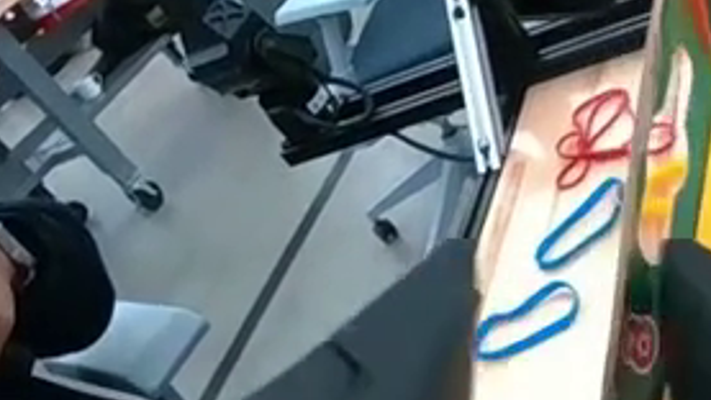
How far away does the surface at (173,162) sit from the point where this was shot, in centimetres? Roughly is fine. 385 cm
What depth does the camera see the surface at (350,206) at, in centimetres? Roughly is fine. 259 cm
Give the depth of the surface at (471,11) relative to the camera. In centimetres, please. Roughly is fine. 67 cm
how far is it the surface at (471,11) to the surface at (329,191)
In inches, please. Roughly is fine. 83 in
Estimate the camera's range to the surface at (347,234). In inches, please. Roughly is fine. 97 in
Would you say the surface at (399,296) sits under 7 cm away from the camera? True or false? false
